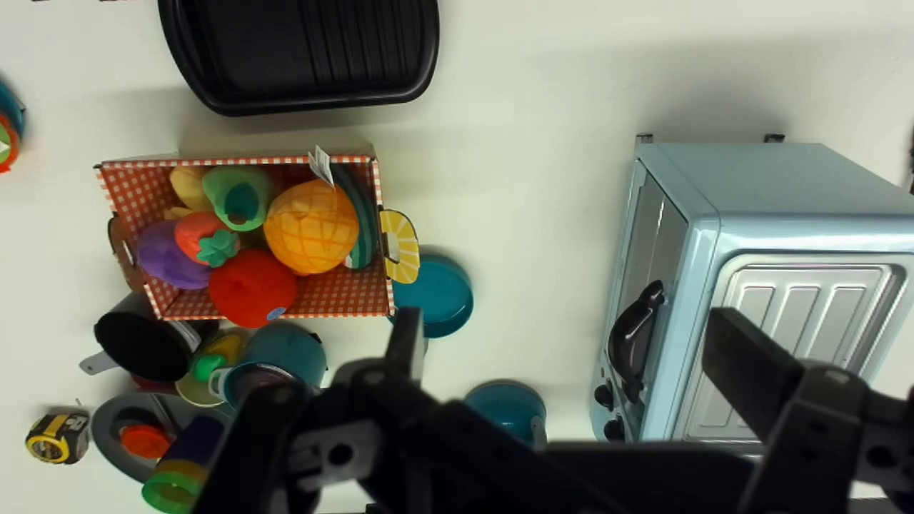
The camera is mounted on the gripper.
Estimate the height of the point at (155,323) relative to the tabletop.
Approximately 0.096 metres
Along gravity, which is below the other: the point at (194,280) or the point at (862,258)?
The point at (194,280)
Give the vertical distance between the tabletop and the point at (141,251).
Approximately 0.116 metres
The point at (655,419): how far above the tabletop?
Approximately 0.208 metres
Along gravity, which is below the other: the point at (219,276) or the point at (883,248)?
The point at (219,276)
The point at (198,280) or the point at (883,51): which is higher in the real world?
The point at (198,280)
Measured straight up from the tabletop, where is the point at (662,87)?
Approximately 0.000 metres
